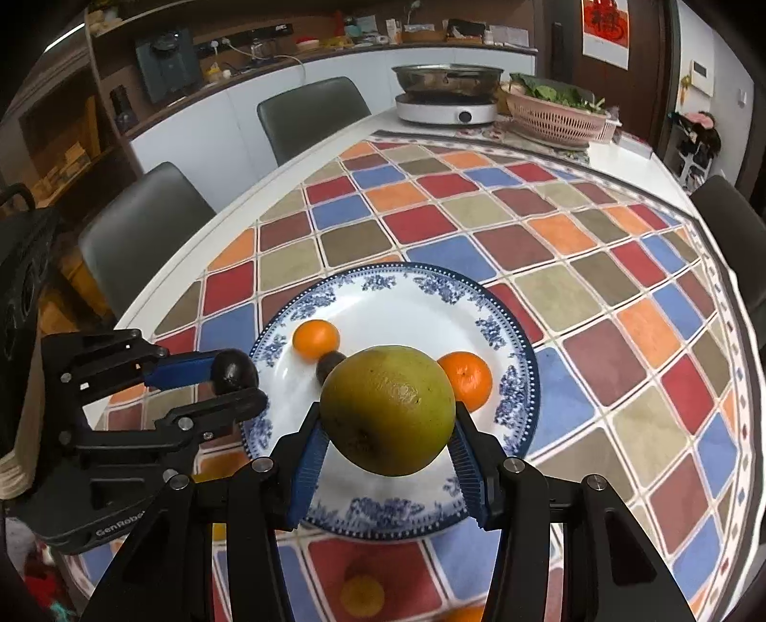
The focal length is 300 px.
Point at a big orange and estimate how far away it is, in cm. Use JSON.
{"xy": [469, 374], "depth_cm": 16.5}
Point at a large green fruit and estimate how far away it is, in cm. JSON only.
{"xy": [387, 402], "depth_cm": 9.0}
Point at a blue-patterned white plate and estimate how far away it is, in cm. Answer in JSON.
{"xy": [432, 309], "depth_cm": 23.2}
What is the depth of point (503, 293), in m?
0.240
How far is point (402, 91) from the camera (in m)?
1.418
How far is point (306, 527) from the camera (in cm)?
15.1
